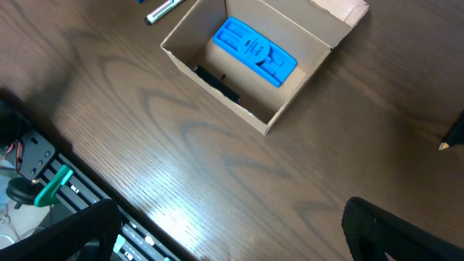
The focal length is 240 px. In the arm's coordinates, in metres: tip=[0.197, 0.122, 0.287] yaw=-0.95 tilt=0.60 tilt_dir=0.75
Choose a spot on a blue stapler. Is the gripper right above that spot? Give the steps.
Blue stapler: pixel (254, 50)
Going straight down, the gripper lands at: (246, 180)
Offset right in the picture ≈ 0.014 m
Offset up in the picture ≈ 0.212 m
Picture right, in the arm's axes = (cos(yaw), sin(yaw)) = (cos(-0.95), sin(-0.95)) = (0.582, -0.813)
Picture up, in the arm's axes = (-sin(yaw), cos(yaw)) = (0.813, 0.582)
Move = offset right × picture right + offset up × picture up = 0.014 × (0.582, -0.813) + 0.212 × (0.813, 0.582) = (0.181, 0.112) m
Goal = tip + move = (0.197, 0.122) + (0.181, 0.112) = (0.378, 0.234) m
Length of the move = √(0.181² + 0.112²) = 0.213 m
Lined up (within 0.02 m)? 0.213 ≥ 0.02, so no
